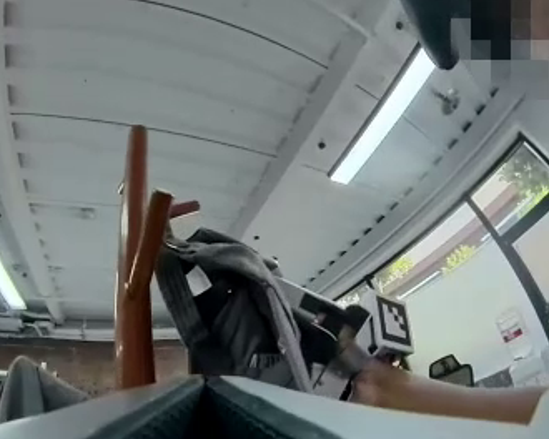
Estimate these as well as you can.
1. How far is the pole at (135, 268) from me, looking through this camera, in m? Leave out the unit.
0.18
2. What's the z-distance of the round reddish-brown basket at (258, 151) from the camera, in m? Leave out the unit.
not in frame
